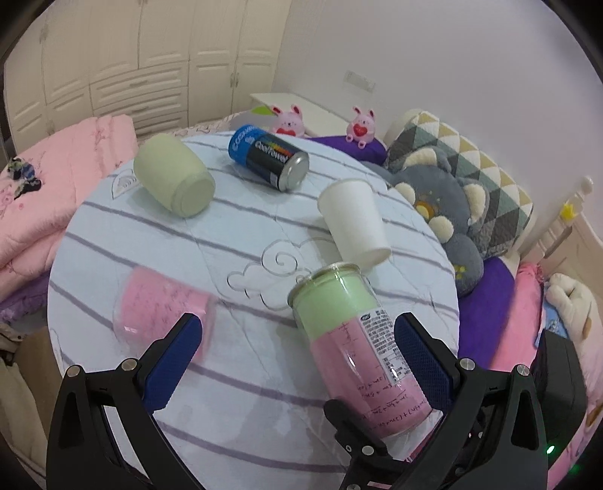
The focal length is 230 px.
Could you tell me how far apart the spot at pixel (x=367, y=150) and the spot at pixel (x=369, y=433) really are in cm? Looks like 92.0cm.
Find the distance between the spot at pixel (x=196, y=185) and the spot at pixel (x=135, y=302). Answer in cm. I'd say 14.5cm.
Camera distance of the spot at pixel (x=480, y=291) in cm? About 49.4cm.
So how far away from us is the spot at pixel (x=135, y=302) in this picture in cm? Approximately 12.9cm.
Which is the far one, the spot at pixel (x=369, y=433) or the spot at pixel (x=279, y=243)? The spot at pixel (x=279, y=243) sits farther back.
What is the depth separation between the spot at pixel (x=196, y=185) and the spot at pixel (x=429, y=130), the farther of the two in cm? Approximately 54.5cm.
